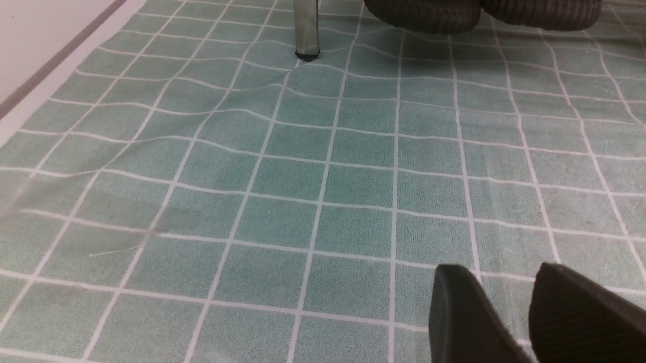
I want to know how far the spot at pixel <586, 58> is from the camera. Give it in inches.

The camera is 18 in from the spot at pixel <586, 58>.

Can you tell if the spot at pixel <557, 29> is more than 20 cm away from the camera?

yes

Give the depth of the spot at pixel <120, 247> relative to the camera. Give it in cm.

Maybe 27 cm.

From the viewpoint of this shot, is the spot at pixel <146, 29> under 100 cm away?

yes

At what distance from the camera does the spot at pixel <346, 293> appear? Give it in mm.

Approximately 250 mm.

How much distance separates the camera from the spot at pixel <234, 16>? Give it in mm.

Roughly 489 mm.

